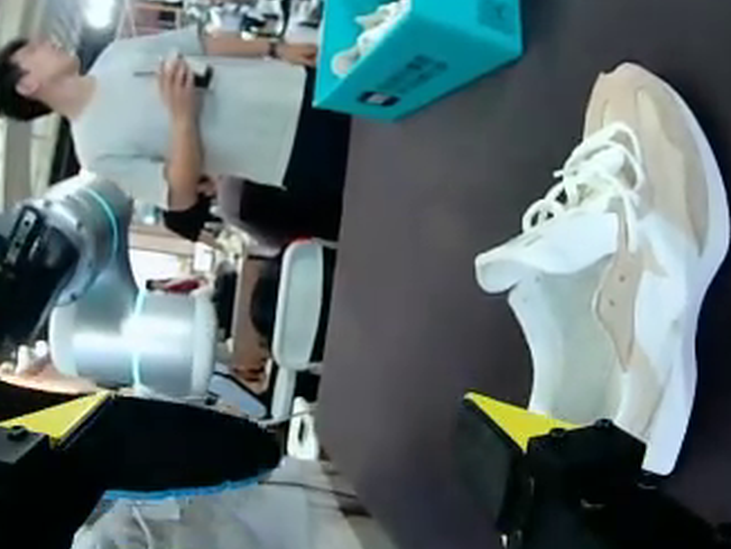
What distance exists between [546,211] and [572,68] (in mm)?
198

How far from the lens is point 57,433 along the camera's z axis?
76 mm

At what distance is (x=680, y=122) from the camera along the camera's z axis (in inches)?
9.65

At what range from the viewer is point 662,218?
0.243m

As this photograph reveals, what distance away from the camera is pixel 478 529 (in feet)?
1.489

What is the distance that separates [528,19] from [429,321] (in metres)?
0.395

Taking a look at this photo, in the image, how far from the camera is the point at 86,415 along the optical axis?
8.8 centimetres

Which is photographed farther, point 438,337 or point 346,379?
point 346,379

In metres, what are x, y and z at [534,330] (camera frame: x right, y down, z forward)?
(0.113, 0.038, 0.299)

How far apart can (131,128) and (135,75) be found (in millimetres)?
157

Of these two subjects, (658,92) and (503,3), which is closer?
(658,92)

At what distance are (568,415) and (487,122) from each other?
14.11 inches

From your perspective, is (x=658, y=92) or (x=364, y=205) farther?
(x=364, y=205)

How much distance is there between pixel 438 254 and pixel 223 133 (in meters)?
0.863

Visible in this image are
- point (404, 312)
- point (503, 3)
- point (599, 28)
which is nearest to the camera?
point (599, 28)

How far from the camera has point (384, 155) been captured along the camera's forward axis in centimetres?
81.4

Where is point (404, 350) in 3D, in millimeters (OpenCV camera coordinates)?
(59, 111, 684)

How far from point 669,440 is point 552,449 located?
0.824 feet

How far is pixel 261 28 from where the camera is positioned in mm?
4593

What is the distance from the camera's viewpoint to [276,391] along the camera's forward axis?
322.7 centimetres

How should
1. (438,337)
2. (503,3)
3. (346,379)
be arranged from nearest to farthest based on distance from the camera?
(503,3) → (438,337) → (346,379)

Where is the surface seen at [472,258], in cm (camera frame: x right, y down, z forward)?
(12.6, -1.7, 54.6)

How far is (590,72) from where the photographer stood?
36.7 centimetres
